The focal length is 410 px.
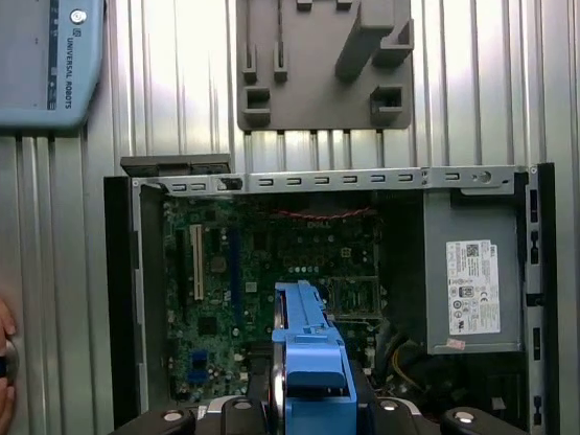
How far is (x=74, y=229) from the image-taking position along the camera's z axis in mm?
491

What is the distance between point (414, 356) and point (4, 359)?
0.49m

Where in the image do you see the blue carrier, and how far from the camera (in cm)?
(309,368), 12.4 cm

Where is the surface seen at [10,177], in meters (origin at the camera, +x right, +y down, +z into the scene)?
(-0.341, -0.049, 0.487)

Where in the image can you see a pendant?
(16, 40)

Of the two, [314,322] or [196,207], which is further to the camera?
[196,207]

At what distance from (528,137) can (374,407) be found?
508 mm

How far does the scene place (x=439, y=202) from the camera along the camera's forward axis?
34.7 cm

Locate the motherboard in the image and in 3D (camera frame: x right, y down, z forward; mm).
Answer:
(252, 280), at (-44, 74, 482)

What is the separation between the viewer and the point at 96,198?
49.2 centimetres

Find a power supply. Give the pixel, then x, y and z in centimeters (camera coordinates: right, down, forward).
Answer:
[470,280], at (15.0, 5.3, 34.8)

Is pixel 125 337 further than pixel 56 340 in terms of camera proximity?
No

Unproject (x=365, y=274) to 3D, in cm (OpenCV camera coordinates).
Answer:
(8.7, 6.6, 48.5)

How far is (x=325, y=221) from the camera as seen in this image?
0.49m

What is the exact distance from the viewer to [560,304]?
51.7cm

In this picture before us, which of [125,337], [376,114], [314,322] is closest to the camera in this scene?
[314,322]

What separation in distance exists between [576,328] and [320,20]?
0.49 meters

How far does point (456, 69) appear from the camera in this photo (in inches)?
20.20

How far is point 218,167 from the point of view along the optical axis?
34.7 centimetres

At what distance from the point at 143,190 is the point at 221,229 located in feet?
0.49

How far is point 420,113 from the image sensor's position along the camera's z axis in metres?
0.51
